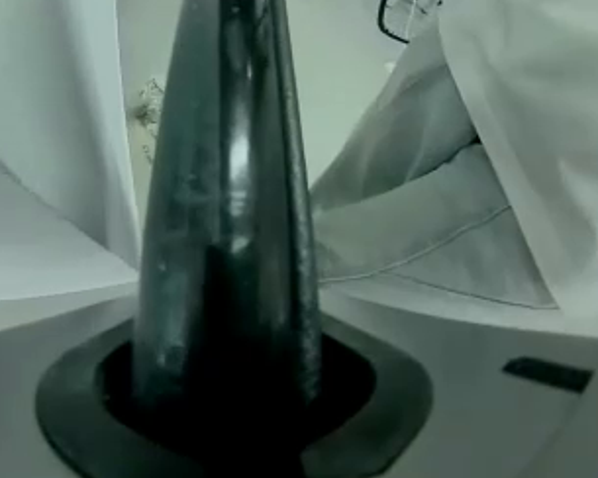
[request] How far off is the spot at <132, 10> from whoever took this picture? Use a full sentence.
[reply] The camera is separated from the spot at <132, 10> by 96 cm.
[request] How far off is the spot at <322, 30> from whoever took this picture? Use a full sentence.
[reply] The camera is separated from the spot at <322, 30> by 146 cm.
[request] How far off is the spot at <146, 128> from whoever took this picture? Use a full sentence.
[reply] The camera is separated from the spot at <146, 128> by 94 cm.
